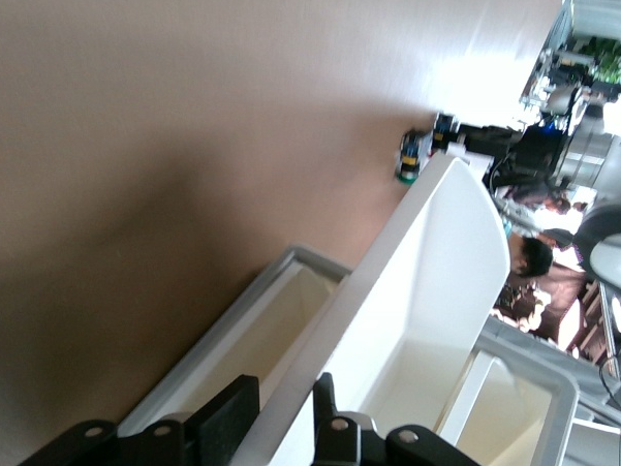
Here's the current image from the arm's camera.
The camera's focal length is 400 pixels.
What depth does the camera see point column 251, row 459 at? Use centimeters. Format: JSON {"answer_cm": 12.7}
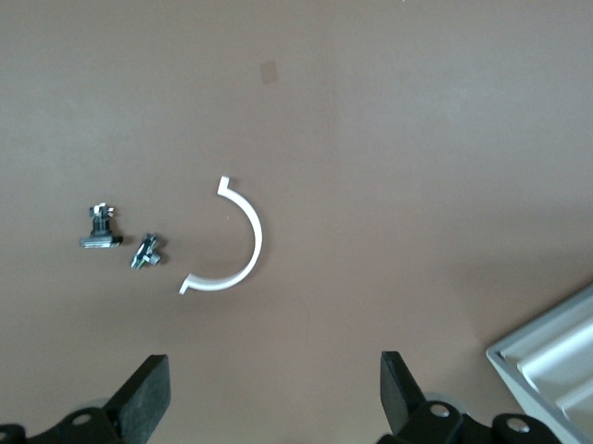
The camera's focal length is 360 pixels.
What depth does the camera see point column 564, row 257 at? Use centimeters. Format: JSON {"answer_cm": 56.9}
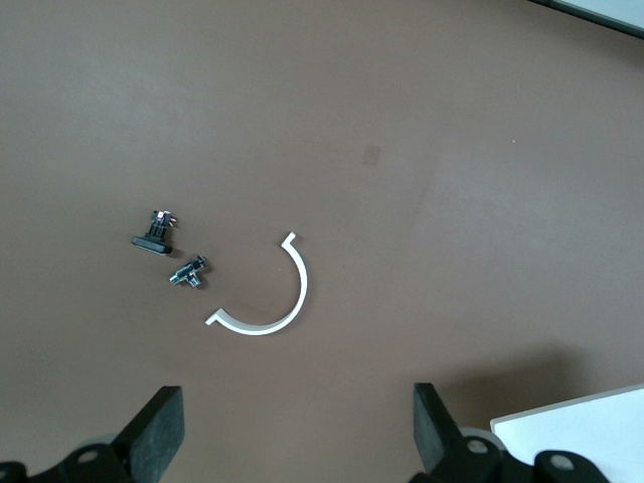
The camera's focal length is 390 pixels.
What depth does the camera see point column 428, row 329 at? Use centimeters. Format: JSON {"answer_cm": 61.7}
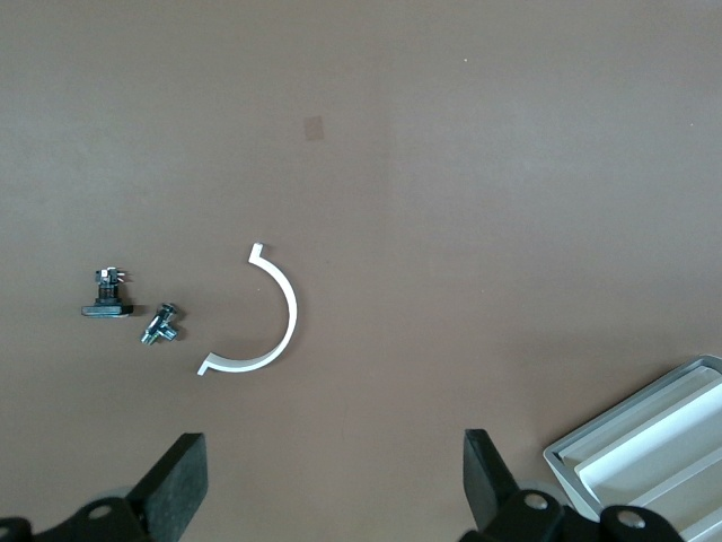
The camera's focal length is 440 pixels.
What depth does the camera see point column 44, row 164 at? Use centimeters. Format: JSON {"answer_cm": 55.6}
